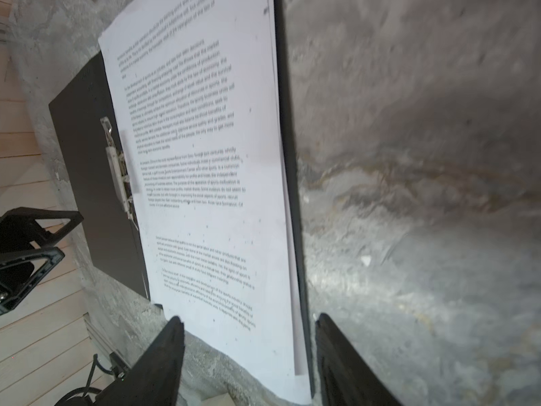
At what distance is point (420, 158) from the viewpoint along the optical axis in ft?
0.364

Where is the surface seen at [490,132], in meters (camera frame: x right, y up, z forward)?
(0.084, 0.026, 0.098)

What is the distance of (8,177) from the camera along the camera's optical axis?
1.635ft

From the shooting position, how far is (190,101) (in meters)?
0.175

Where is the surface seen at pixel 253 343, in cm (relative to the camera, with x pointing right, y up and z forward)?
(-1.6, -11.7, 20.3)

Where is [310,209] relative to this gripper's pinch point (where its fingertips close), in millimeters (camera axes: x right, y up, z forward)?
(35, 45, 51)

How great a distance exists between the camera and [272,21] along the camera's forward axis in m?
0.128

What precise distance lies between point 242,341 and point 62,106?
1.424 feet

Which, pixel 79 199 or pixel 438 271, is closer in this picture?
pixel 438 271

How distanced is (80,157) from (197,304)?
0.308 meters

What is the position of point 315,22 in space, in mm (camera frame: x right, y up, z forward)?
(22, 87, 118)

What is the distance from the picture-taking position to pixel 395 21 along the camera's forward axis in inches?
4.05

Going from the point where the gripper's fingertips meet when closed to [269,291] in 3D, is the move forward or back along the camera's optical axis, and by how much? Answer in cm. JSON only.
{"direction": "forward", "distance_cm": 7.9}

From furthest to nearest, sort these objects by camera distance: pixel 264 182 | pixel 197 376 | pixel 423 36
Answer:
pixel 197 376, pixel 264 182, pixel 423 36

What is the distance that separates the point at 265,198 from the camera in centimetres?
15.7

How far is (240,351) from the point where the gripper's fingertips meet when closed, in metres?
0.150

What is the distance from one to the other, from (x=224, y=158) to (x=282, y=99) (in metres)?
0.060

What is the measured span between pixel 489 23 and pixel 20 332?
0.937 meters

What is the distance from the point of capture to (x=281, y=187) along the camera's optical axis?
149 mm

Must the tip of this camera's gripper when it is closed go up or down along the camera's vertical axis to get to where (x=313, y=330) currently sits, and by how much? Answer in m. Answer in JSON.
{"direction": "down", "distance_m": 0.037}

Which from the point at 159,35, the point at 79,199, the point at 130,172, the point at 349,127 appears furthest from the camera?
the point at 79,199

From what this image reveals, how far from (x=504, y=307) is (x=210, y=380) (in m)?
0.289

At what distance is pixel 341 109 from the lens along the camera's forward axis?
0.122 m

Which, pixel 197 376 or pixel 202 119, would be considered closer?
pixel 202 119

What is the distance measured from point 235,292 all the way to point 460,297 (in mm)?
150

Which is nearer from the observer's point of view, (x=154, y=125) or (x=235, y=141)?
(x=235, y=141)

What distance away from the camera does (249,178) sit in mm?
161
